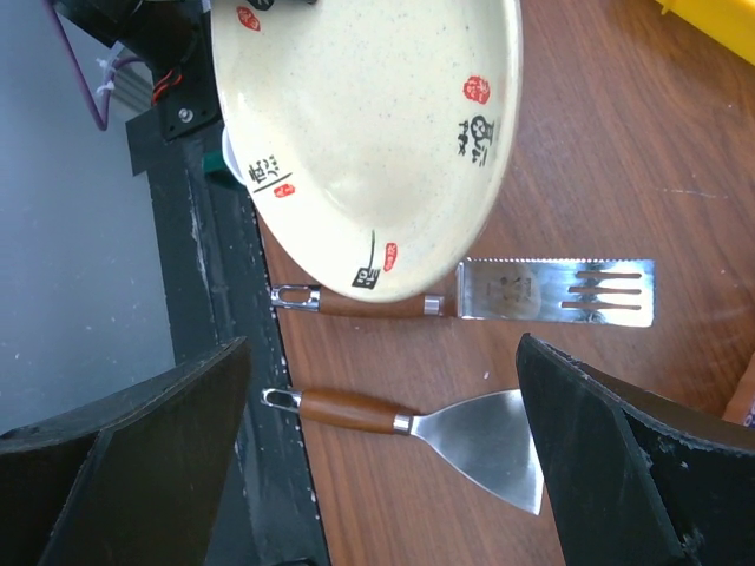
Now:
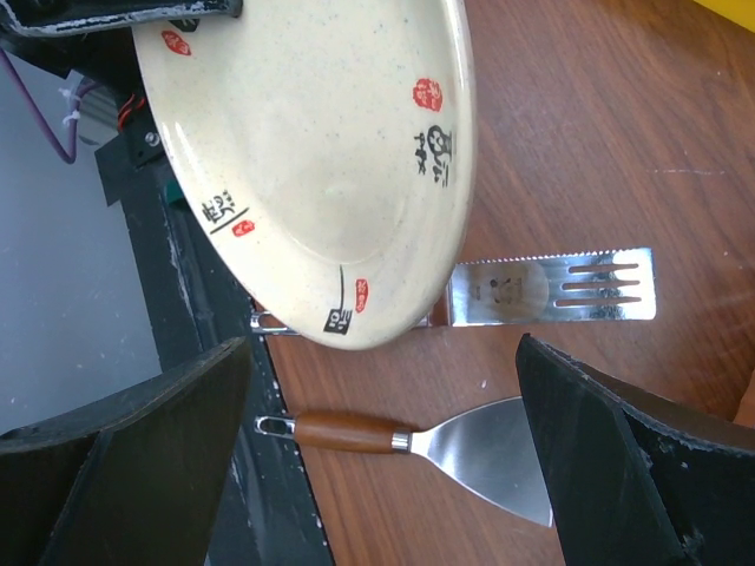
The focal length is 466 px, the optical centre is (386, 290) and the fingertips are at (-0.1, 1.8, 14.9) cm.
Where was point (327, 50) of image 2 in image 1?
[392, 42]
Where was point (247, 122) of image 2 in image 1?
[303, 96]
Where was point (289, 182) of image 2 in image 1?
[335, 153]
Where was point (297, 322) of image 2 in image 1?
[327, 278]
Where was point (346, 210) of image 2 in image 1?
[385, 182]
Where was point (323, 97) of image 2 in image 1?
[382, 82]
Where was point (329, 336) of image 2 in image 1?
[357, 290]
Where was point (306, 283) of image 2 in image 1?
[338, 243]
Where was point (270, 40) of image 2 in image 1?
[340, 28]
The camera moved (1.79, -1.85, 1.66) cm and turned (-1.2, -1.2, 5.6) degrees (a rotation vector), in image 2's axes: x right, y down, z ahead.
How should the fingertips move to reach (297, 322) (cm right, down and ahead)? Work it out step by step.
Same point in image 1: (327, 278)
Lens distortion: small
Without the rotation = (327, 278) rotated by (1.2, 1.2, -5.6) degrees = (335, 274)
Parallax in y = 274 − 322 = -48 px
Pixels from centre = 274 − 290 = -16 px
Depth = (focal length × move down − pixels from centre × move ahead) / parallax = (466 × (-1.85) − (-16) × 1.66) / (-48) = (-862.1 − (-26.56)) / (-48) = -835.54 / (-48) = 17.4 cm
Right of the camera = (x − centre x) × depth / focal length = (297 − 386) × 17.4 / 466 = -3.3 cm
Down from the camera = (y − centre y) × depth / focal length = (322 − 290) × 17.4 / 466 = 1.2 cm
From the fingertips = (right, down, depth) − fingertips = (-3.3, 1.2, 17.4) − (-0.1, 1.8, 14.9) = (-3.2, -0.6, 2.5) cm
Would the fingertips close on that exact spot? no
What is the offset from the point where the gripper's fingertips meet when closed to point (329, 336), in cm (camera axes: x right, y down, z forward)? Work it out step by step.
Same point in image 1: (357, 290)
Lens distortion: small
Without the rotation = (357, 290) rotated by (1.2, 1.2, -5.6) degrees = (366, 283)
Parallax in y = 283 − 336 = -53 px
Pixels from centre = 283 − 290 = -7 px
Depth = (focal length × move down − pixels from centre × move ahead) / parallax = (466 × (-1.85) − (-7) × 1.66) / (-53) = (-862.1 − (-11.62)) / (-53) = -850.48 / (-53) = 16.0 cm
Right of the camera = (x − centre x) × depth / focal length = (329 − 386) × 16.0 / 466 = -2.0 cm
Down from the camera = (y − centre y) × depth / focal length = (336 − 290) × 16.0 / 466 = 1.6 cm
From the fingertips = (right, down, depth) − fingertips = (-2.0, 1.6, 16.0) − (-0.1, 1.8, 14.9) = (-1.9, -0.2, 1.1) cm
Would the fingertips close on that exact spot? maybe
